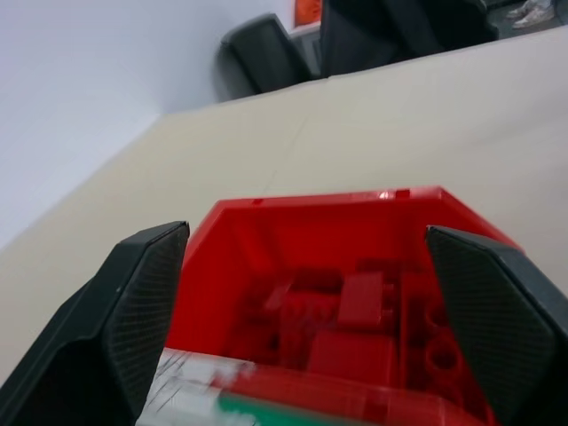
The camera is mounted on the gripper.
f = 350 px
will need to grip the red blocks, how wide is it
Give it in centimetres. Number only.
Answer: 2.7
please estimate depth for the red blocks
Give it in centimetres. Number only.
Answer: 17.5
